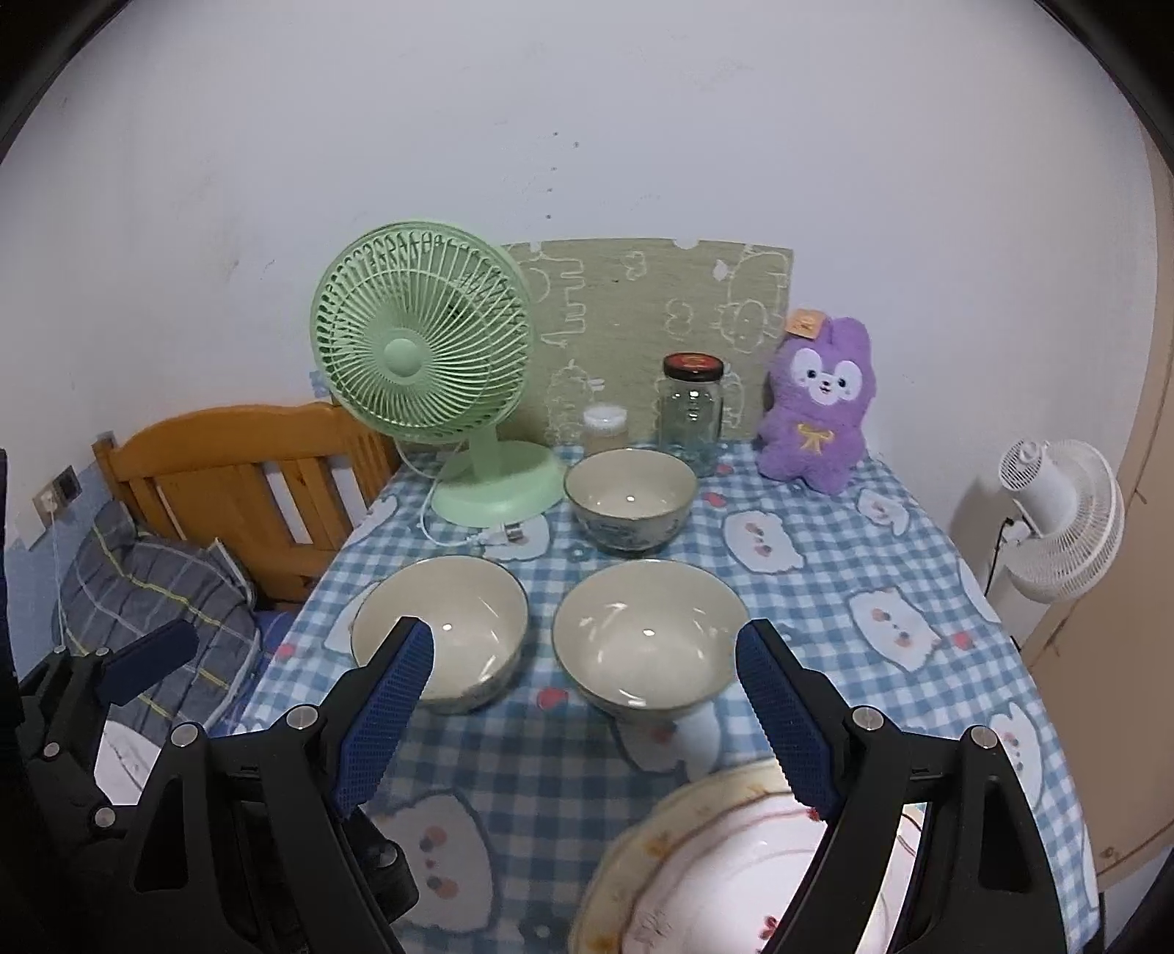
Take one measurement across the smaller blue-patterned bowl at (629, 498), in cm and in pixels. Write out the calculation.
Physical span ≈ 11.5 cm
Edges: (569, 500), (692, 500)
Span in the image = 692 - 569 = 123 px
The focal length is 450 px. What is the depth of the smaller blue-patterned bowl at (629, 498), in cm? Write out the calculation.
Depth = focal length · physical span / span in the image = 450 · 11.5 / 123 = 42.1 cm
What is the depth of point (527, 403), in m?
0.60
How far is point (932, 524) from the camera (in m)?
0.41
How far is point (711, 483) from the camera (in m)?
0.52
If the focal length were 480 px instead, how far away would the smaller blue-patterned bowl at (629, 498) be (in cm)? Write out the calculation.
Depth = focal length · physical span / span in the image = 480 · 11.5 / 123 = 44.9 cm
